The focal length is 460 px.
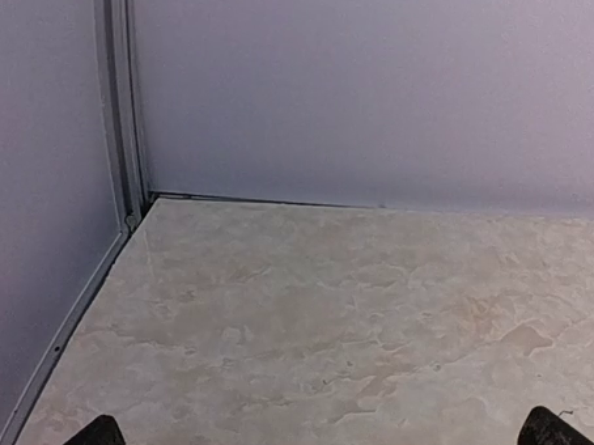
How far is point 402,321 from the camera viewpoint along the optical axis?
326mm

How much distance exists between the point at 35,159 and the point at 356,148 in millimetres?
312

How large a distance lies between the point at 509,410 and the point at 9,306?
349 mm

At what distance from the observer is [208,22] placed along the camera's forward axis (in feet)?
1.386

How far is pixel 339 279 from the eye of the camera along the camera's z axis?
1.212 ft

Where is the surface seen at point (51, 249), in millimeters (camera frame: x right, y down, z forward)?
(-207, 23, 353)

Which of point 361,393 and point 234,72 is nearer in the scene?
point 361,393

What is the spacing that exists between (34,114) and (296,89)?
0.823ft

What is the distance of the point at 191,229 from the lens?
42.8 centimetres

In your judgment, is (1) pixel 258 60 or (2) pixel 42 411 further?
(1) pixel 258 60

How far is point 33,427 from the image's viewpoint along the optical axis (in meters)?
0.230

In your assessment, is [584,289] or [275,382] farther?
[584,289]

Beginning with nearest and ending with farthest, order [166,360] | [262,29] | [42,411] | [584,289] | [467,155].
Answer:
[42,411], [166,360], [584,289], [262,29], [467,155]

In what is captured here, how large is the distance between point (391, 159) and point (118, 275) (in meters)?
0.297

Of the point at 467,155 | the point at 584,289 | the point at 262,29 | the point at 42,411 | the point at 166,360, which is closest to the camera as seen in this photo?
the point at 42,411

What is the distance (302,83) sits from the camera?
1.469ft

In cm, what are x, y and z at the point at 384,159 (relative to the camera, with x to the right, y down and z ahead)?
(9.2, -6.7, 48.2)

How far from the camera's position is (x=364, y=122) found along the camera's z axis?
18.26 inches

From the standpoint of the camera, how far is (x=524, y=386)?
26.6 cm

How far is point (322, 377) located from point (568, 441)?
21.9cm

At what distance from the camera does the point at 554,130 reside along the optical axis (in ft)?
1.474

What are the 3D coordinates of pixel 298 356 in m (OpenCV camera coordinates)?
(0.001, 0.088, 0.297)

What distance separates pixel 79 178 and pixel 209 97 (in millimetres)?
157
